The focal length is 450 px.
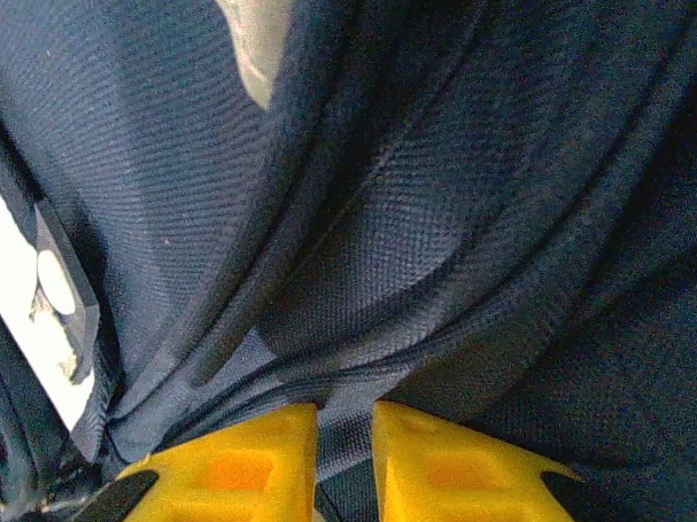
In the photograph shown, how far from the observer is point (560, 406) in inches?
2.84

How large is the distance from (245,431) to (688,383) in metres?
0.07

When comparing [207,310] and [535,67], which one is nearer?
[535,67]

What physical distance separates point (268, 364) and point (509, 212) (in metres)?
0.06

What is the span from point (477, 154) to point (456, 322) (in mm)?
26

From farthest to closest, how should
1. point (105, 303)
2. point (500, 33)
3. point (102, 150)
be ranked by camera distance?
point (105, 303)
point (102, 150)
point (500, 33)

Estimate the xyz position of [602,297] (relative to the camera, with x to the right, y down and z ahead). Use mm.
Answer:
(35, 5, 62)

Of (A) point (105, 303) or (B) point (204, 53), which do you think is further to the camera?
(A) point (105, 303)

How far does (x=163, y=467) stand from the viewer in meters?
0.07

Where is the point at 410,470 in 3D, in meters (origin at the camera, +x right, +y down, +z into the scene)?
(0.009, 0.030, 0.065)

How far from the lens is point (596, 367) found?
0.224 ft

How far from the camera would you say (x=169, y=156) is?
0.08 m

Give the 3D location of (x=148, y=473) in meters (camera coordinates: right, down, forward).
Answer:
(-0.028, 0.030, 0.064)

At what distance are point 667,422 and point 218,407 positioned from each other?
0.281ft

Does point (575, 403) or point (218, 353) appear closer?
point (575, 403)

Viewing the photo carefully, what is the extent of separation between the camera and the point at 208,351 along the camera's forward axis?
9.2 centimetres

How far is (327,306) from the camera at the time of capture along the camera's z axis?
80 millimetres

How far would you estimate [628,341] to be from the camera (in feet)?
0.21

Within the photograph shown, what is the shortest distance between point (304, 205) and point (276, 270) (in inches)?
0.56

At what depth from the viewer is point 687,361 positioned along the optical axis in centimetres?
6.1

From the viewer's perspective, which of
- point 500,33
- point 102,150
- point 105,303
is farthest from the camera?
point 105,303

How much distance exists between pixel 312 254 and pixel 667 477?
65 mm

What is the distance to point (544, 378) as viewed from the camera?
0.238ft
